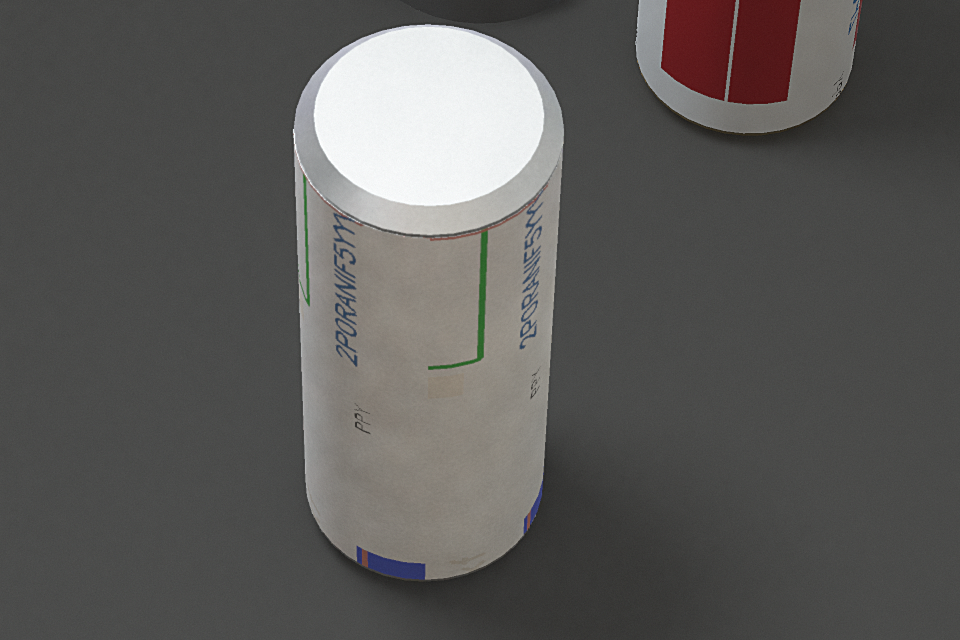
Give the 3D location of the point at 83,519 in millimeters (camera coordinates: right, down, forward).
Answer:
(-89, 45, 823)

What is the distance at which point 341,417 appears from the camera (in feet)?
2.526

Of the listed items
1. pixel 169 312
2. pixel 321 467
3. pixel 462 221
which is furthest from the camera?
pixel 169 312

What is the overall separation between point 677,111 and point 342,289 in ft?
0.585

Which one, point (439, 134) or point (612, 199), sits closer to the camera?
point (439, 134)

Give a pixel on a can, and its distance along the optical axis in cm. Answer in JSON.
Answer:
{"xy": [426, 296], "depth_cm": 72.4}

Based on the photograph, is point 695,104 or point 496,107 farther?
point 695,104

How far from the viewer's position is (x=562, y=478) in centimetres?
83.2

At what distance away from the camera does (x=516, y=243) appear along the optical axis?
0.721 m

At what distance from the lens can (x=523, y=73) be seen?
0.727m

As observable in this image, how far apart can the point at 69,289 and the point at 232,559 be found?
0.084 meters

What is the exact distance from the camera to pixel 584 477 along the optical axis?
0.832 meters

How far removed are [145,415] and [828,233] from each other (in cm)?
16.8

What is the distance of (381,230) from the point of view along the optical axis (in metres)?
0.710

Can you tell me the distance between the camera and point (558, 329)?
85.6 centimetres

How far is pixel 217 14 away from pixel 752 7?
142 mm

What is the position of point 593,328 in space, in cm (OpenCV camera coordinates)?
(2.6, 0.2, 85.6)

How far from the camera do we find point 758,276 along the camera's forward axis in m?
0.866
